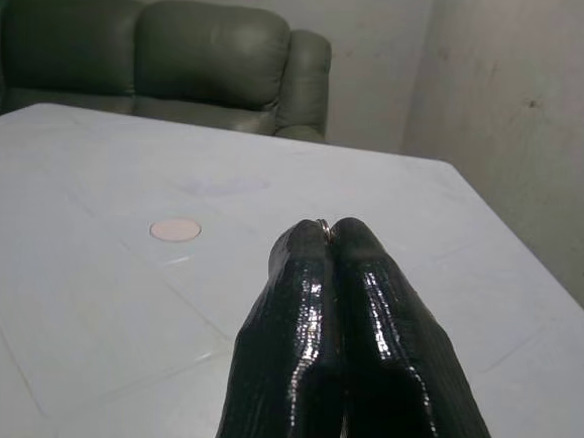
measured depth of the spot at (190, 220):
17 inches.
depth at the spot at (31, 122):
32 inches.
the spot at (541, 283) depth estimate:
16 inches.
